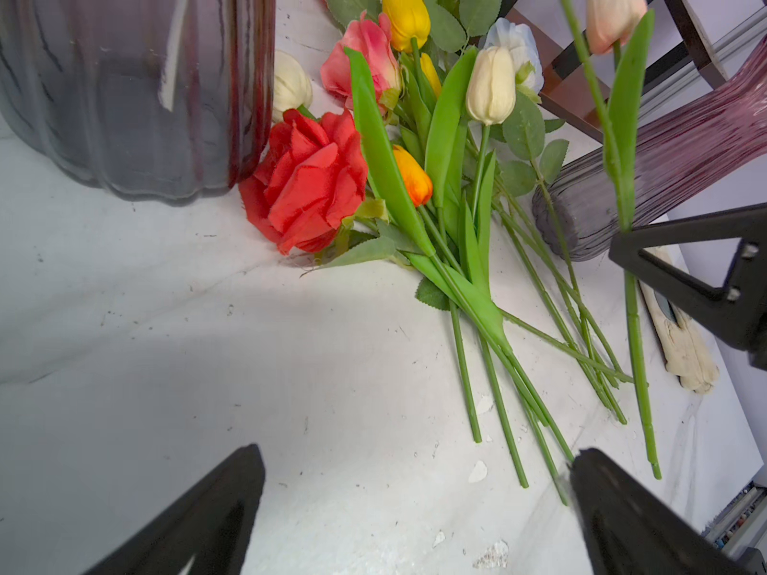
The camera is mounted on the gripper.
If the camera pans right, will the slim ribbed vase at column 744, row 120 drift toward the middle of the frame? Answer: Yes
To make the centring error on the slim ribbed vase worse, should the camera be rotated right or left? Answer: Left
